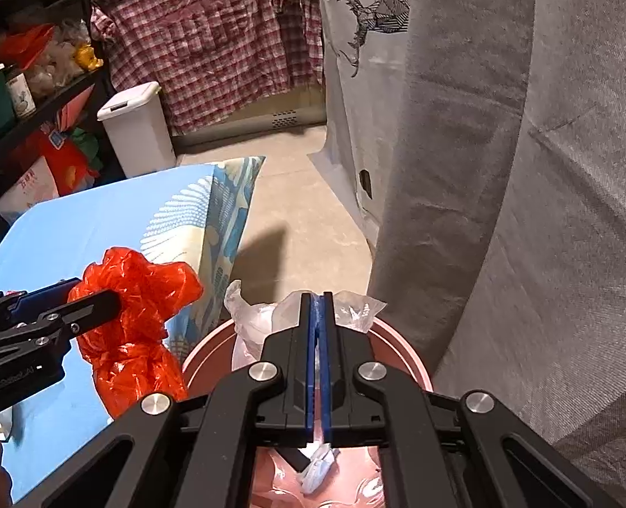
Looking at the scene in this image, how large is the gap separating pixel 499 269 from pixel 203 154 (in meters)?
1.246

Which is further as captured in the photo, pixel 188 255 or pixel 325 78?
pixel 325 78

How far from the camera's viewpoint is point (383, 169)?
525 mm

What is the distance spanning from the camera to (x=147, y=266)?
7.56 inches

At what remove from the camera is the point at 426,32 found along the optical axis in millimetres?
220

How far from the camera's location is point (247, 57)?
1.057 m

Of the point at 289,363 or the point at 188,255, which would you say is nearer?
the point at 289,363

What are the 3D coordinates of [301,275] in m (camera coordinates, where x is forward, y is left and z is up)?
(0.786, 0.025, -0.050)

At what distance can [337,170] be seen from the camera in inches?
41.57

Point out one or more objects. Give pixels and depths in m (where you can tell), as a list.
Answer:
- blue table (101, 223): 0.477 m
- pink bin (213, 358): 0.356 m
- grey curtain (596, 189): 0.131 m
- red bag (134, 330): 0.177 m
- clear plastic bag (258, 330)

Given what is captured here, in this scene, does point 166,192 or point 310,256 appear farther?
point 310,256

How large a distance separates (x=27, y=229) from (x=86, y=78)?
27.23 inches

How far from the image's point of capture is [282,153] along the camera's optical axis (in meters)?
1.222

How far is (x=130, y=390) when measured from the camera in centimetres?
17.1

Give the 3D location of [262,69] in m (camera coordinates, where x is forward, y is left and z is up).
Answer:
(1.089, 0.184, 0.653)

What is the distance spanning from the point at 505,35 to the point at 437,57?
0.208 feet

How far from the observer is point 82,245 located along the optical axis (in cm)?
44.2

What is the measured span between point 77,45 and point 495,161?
4.465 feet
